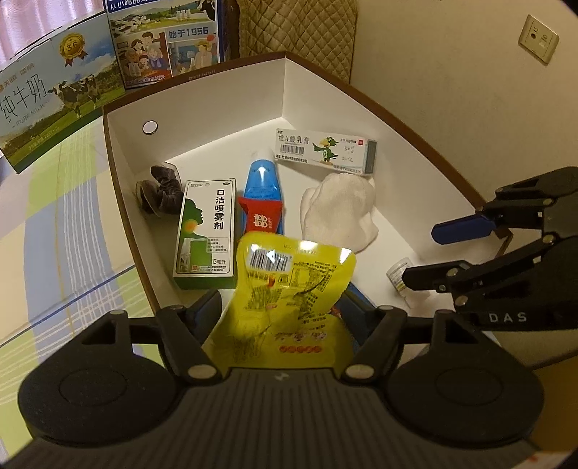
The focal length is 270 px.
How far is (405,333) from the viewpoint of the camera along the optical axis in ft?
0.28

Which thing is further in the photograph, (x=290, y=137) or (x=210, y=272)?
(x=290, y=137)

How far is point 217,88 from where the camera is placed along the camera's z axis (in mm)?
291

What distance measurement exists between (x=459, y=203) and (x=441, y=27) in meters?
0.57

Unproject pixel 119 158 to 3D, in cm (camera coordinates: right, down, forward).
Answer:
(-15.6, -6.8, 21.8)

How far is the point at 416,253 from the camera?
275 millimetres

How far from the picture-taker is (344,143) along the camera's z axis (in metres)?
0.26

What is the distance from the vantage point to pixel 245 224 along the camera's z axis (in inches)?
9.97

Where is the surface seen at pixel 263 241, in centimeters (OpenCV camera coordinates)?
(-1.2, 0.7, 16.6)

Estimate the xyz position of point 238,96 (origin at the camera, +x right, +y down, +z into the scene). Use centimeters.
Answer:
(-5.7, -17.3, 31.7)

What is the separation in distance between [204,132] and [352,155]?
19.8 centimetres

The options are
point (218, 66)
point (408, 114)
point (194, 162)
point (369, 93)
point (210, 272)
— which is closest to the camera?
point (210, 272)

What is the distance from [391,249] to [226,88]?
0.27m

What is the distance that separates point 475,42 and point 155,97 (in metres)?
0.67

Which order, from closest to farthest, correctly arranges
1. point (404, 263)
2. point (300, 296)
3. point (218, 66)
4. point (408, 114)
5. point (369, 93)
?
point (300, 296)
point (404, 263)
point (218, 66)
point (408, 114)
point (369, 93)

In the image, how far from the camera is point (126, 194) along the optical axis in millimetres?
187

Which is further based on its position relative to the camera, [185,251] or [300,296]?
[185,251]

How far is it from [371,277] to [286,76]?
0.28 m

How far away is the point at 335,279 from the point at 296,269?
0.078 feet

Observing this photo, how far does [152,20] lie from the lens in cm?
32.6

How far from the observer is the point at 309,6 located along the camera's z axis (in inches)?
20.06

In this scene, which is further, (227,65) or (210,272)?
(227,65)

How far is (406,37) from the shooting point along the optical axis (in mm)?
527
